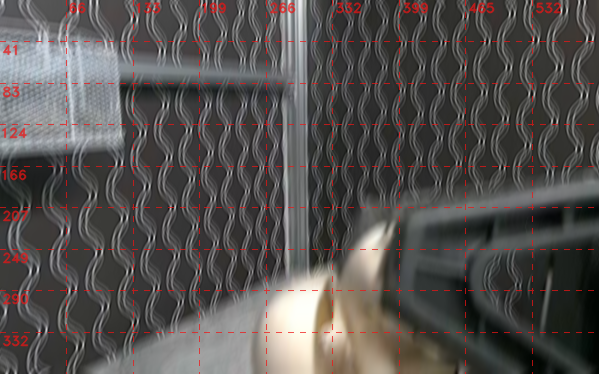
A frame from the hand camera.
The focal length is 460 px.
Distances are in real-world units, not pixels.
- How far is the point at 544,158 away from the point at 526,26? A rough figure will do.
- Just about 204mm.
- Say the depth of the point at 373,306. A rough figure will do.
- 75mm.
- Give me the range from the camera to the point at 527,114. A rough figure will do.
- It's roughly 700mm from the lens.
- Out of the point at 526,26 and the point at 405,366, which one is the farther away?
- I'd go with the point at 526,26.
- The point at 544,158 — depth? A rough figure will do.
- 690mm.
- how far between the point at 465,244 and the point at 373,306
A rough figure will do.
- Around 18mm, point to point.
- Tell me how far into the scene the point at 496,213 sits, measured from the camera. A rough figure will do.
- Somewhere near 71mm.
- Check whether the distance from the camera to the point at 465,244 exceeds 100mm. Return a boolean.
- False
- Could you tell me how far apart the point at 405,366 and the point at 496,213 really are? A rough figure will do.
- It's about 29mm.
